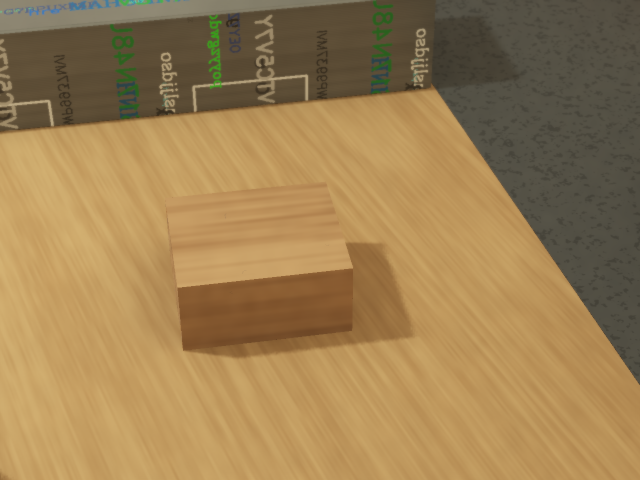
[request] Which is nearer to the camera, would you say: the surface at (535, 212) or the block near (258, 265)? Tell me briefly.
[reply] The block near (258, 265) is nearer.
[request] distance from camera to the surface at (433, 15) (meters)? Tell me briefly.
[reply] Approximately 0.441 metres.
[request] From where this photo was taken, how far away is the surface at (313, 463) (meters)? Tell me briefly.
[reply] Depth: 0.317 metres.
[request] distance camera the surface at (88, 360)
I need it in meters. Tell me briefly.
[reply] Estimated at 0.347 metres.
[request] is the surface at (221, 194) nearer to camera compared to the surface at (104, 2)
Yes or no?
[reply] Yes
